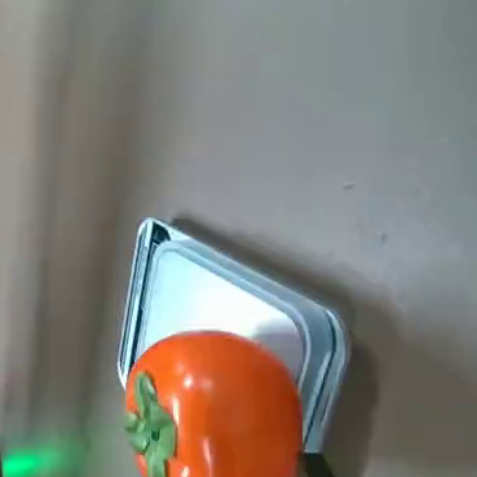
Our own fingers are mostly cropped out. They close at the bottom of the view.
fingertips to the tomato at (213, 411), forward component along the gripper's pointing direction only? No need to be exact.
I'd say 0.04m.

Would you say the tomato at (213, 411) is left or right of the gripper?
For the tomato at (213, 411), it's right.

